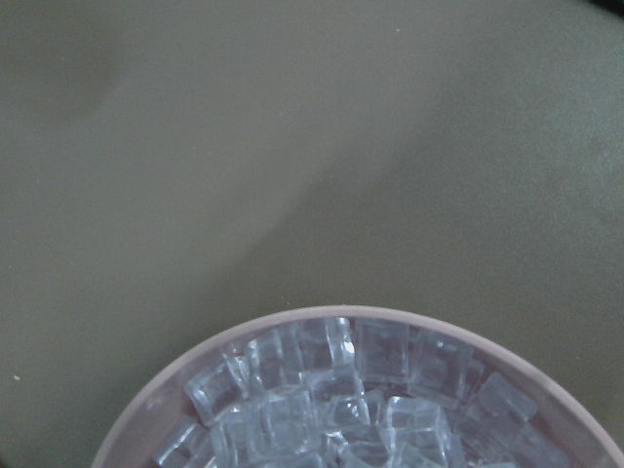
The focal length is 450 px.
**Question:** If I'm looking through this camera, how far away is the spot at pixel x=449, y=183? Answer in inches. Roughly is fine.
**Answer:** around 9 in

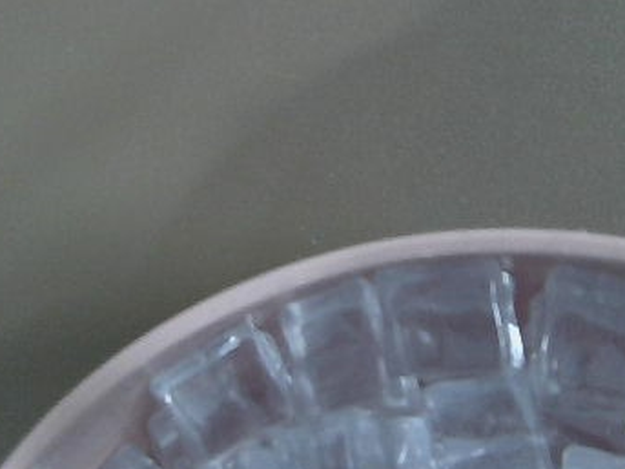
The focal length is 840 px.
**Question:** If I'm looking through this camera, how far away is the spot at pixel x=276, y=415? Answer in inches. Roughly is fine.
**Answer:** around 6 in

